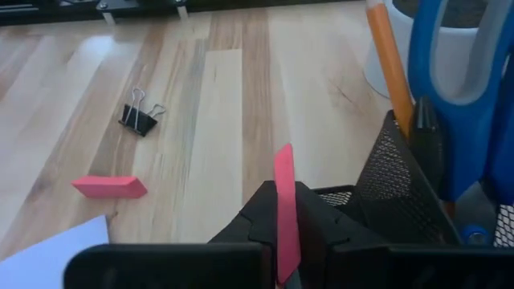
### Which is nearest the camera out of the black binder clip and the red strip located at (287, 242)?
The red strip

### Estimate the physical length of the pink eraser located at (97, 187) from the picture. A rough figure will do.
51 mm

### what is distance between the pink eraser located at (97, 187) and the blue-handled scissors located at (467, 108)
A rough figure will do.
222 mm

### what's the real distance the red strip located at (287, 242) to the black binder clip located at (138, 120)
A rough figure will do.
202 mm

